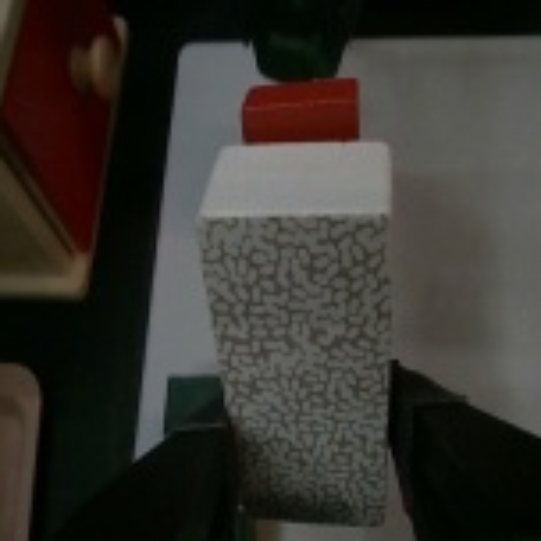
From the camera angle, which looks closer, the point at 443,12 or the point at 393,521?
the point at 393,521

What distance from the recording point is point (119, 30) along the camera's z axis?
0.366 metres

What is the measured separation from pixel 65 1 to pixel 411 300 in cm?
21.1

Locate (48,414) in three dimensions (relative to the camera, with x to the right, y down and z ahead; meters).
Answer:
(-0.116, 0.057, 0.296)

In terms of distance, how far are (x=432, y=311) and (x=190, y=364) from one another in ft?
0.424

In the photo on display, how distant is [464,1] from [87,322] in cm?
27.5

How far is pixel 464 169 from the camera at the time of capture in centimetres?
31.7

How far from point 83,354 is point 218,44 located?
16.9 centimetres

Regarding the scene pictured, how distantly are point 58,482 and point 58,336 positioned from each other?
0.061 m

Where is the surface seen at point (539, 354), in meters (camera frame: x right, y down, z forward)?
(0.137, 0.032, 0.276)

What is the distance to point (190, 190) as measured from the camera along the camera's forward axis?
0.331 meters

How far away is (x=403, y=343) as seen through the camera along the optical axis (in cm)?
28.6

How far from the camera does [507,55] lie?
0.340 meters

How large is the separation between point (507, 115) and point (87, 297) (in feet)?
0.837

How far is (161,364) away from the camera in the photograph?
0.297 metres

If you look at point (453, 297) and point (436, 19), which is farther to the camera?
point (436, 19)

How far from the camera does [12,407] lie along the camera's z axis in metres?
0.293

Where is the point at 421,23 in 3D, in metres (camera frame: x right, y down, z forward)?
(0.097, -0.118, 0.356)

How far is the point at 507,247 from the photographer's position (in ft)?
0.976

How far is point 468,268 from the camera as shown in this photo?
296 millimetres
